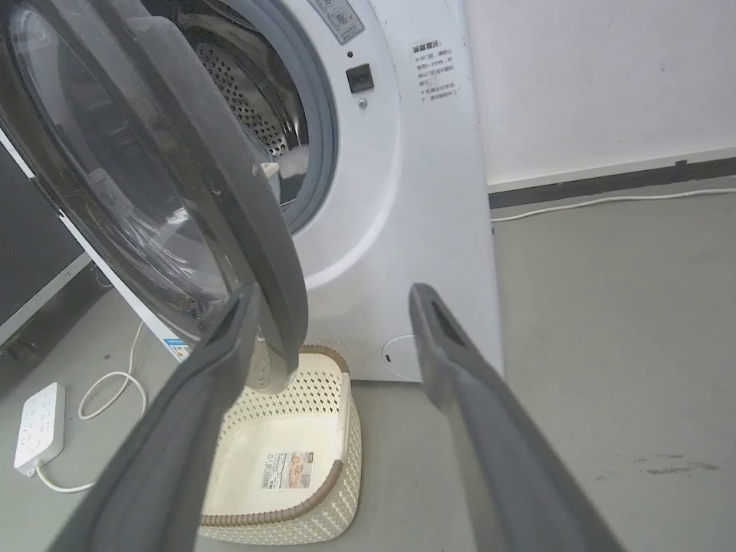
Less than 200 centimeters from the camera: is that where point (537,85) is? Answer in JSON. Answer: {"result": true}
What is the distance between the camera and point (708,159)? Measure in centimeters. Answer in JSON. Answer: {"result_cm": 81.9}
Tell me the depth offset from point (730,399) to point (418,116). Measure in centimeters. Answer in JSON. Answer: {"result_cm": -17.2}
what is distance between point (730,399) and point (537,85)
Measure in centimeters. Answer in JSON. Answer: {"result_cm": 62.5}
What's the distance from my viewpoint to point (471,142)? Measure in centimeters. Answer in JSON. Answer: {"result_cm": 35.3}
